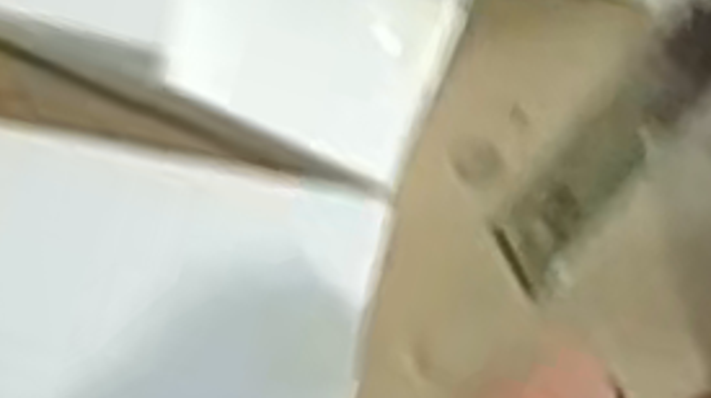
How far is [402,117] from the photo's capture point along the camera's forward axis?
36.4 cm

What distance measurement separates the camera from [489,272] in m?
0.374

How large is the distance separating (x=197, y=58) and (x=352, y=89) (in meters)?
0.033

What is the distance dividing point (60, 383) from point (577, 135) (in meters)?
0.134

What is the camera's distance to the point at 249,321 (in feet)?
1.103

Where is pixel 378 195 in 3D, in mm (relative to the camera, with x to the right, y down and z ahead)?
(5, -1, 359)

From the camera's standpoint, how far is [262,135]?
13.99 inches

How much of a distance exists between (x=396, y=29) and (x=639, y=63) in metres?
0.068

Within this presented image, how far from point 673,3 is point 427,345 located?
10.8cm

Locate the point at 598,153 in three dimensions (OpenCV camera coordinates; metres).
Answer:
(0.053, -0.010, 0.393)

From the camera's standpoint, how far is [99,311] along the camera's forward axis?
1.107 feet

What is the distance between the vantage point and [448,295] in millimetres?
369

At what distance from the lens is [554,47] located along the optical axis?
1.332 feet

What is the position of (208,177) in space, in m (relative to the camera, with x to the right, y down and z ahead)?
(-0.030, -0.005, 0.356)

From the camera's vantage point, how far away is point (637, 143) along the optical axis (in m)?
0.395

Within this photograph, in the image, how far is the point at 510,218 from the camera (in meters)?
0.382
